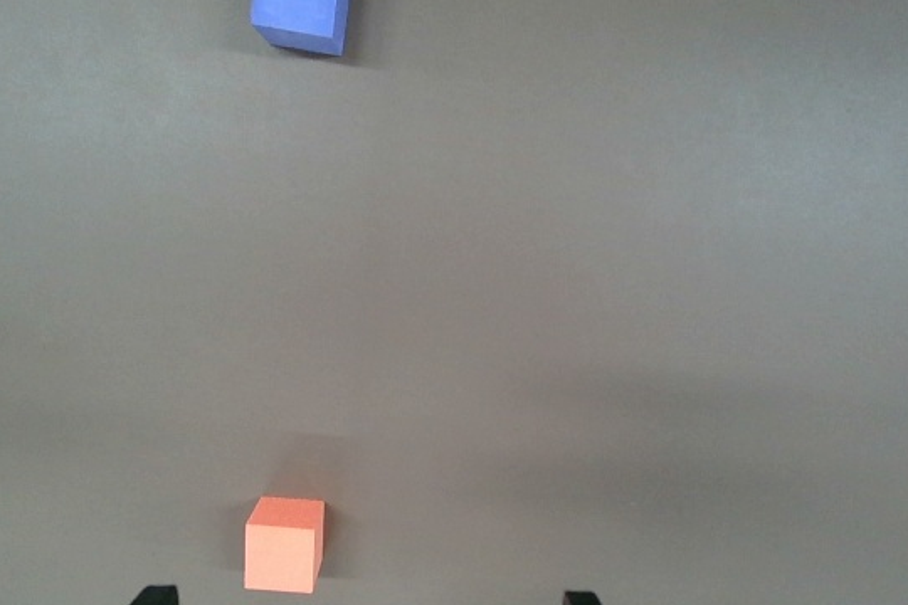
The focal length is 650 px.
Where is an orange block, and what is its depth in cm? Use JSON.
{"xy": [283, 545], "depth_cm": 56.5}
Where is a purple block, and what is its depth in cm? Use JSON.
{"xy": [300, 2], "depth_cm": 45.4}
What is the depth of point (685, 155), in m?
0.543
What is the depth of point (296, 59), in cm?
52.3
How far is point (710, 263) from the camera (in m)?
0.566
